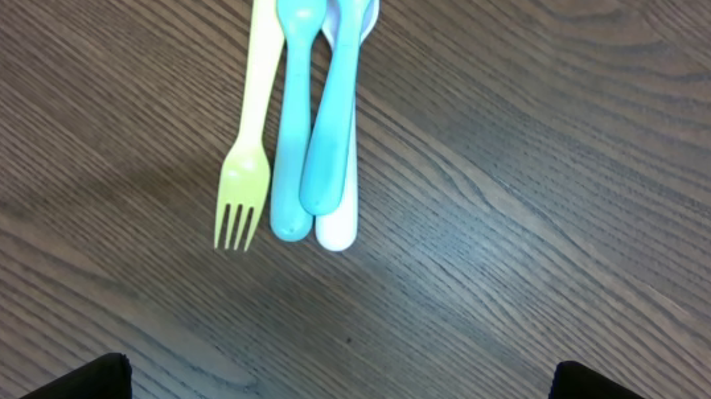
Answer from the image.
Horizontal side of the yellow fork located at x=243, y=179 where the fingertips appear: right
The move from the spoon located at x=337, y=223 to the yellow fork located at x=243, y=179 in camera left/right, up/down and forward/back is 4.9 centimeters to the left, 2.3 centimeters up and 0.0 centimeters back.
